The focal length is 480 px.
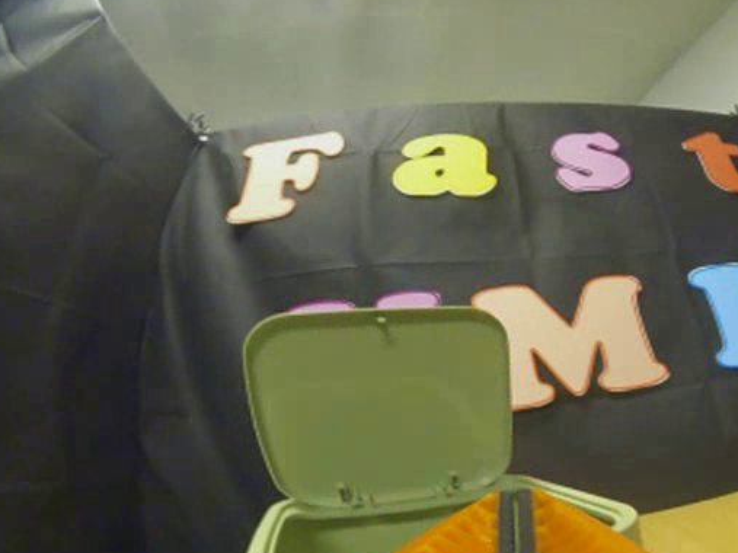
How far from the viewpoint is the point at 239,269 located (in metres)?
1.090

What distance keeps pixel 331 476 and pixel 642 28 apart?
2412 millimetres

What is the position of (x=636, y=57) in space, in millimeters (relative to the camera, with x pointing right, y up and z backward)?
(1279, 1383, -1859)

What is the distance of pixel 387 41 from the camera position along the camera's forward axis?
207.8 cm

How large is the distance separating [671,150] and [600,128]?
203 millimetres

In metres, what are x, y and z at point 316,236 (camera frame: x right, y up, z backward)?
(-0.129, 0.107, -1.088)

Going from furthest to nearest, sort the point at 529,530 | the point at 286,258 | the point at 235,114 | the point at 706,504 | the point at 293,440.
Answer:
the point at 235,114 → the point at 286,258 → the point at 706,504 → the point at 293,440 → the point at 529,530

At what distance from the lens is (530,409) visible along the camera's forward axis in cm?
82.1

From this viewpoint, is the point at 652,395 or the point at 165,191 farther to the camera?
the point at 165,191

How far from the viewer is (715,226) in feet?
2.764

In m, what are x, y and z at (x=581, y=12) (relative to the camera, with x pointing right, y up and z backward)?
(0.854, 1.465, -1.660)

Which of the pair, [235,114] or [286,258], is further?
[235,114]

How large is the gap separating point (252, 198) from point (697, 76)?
2.093 meters

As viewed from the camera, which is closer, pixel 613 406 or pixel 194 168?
pixel 613 406

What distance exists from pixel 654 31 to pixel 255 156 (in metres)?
1.953

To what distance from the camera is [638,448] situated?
29.16 inches

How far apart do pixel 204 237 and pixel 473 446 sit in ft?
3.182

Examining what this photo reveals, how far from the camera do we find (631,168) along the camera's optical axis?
97.7cm

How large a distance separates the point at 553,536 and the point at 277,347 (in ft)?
1.007

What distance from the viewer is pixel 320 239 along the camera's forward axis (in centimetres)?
108.1

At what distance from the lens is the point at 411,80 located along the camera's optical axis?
234.6 centimetres

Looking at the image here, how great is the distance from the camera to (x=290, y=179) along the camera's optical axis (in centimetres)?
118.5

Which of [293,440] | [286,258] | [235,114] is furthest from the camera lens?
[235,114]
